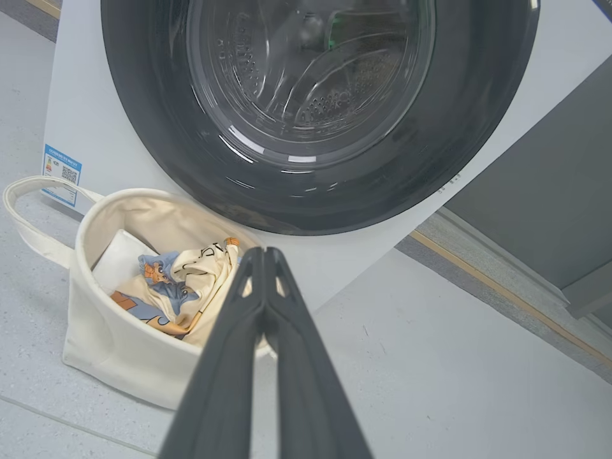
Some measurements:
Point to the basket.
(109, 345)

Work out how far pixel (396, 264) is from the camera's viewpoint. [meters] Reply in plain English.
Estimated at 1.285 meters.

